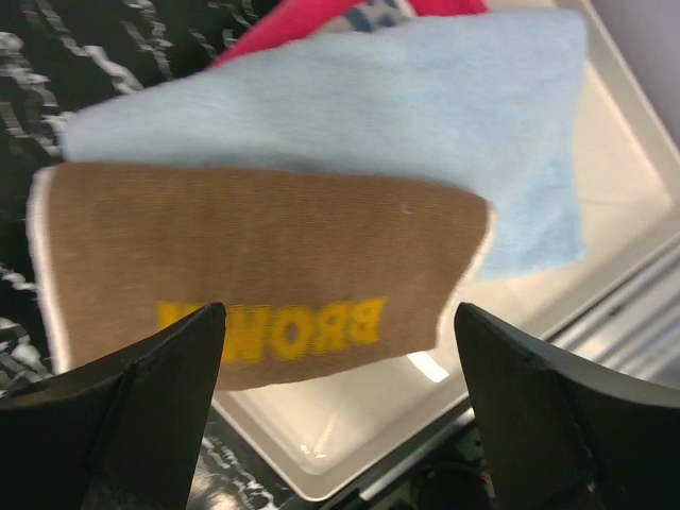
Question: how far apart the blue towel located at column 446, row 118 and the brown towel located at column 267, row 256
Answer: 5.3 inches

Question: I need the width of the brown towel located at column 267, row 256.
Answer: 5.2 inches

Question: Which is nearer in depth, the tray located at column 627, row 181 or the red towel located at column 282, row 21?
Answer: the red towel

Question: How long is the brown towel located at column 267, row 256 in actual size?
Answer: 9.6 inches

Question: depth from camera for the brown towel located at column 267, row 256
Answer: 9.2 inches

